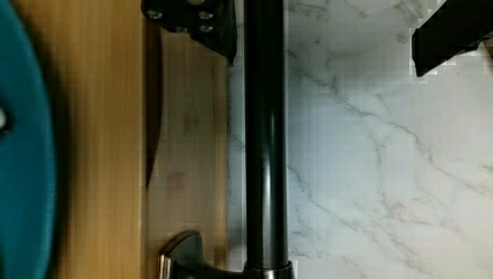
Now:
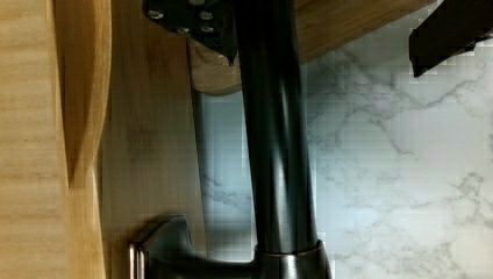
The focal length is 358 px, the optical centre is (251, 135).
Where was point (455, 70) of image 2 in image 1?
out of view
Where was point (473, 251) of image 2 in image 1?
out of view
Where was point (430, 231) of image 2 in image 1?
out of view
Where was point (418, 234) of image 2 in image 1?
out of view
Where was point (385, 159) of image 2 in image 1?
out of view
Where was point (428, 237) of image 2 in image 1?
out of view
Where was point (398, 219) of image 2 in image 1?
out of view
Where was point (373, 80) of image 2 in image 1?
out of view
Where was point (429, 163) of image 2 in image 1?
out of view
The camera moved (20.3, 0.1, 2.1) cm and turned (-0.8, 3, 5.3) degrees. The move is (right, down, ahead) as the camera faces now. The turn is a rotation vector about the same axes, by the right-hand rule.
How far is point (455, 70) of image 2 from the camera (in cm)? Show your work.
In image 1: out of view, so can't triangulate
Depth ≈ 19.4 cm
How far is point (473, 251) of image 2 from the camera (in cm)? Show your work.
In image 1: out of view, so can't triangulate
Depth ≈ 19.4 cm
